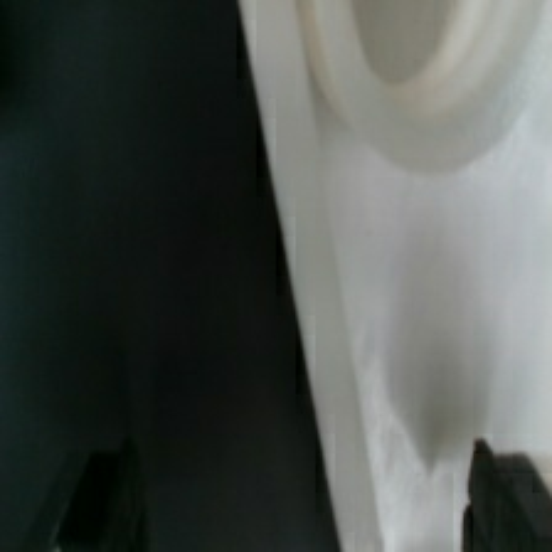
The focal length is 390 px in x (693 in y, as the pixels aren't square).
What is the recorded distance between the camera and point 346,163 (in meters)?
0.08

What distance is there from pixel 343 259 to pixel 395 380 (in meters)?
0.02

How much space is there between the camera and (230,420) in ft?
0.30

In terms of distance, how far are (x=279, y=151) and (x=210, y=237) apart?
0.060 feet

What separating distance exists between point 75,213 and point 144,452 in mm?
34

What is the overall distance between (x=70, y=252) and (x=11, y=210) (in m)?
0.01

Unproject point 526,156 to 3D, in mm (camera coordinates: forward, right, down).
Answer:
(84, 53, -14)

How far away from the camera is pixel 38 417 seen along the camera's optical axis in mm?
89

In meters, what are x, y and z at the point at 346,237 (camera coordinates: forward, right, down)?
(0.085, 0.015, -0.004)

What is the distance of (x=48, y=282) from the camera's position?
3.29 inches

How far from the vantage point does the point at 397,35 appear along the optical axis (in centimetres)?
7.9

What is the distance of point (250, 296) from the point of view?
0.09m

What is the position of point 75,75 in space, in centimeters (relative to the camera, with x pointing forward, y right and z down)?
(7.7, -4.0, -2.2)

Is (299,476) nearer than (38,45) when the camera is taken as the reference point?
No

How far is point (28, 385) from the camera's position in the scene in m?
0.09

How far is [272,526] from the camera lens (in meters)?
0.10

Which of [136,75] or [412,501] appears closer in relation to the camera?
[136,75]

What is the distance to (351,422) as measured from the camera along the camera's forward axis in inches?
3.69
